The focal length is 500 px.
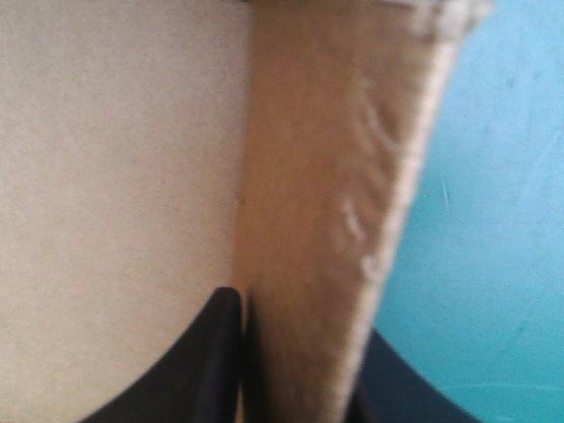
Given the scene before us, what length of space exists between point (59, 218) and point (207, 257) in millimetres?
53

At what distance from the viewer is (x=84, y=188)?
0.168 metres

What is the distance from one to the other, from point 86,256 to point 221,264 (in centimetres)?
4.8

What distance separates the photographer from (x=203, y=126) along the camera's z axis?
0.157 meters

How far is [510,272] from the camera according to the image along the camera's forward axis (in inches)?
6.42

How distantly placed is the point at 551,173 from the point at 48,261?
0.551ft

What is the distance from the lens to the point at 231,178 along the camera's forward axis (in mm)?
162

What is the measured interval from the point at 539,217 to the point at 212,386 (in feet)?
0.395

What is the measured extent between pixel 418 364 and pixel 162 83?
5.01 inches

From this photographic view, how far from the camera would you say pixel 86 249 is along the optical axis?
0.175m

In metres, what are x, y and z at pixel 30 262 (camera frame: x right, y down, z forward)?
(-0.089, 0.018, 0.179)

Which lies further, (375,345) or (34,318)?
(34,318)

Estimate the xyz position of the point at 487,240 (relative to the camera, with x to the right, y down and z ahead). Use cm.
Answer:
(6.5, 0.9, 16.1)

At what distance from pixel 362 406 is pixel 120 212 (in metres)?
0.119

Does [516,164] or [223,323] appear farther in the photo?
[516,164]

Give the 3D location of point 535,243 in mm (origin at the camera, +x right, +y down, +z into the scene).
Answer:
(79, 10, 159)

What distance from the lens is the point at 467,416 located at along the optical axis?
73 mm

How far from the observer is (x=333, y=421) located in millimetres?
79

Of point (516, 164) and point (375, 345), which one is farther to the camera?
point (516, 164)

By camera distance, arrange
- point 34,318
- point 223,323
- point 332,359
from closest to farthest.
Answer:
point 332,359
point 223,323
point 34,318

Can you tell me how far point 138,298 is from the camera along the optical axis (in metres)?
0.180

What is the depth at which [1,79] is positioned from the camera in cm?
15.9

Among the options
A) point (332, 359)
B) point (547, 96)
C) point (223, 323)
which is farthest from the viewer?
point (547, 96)
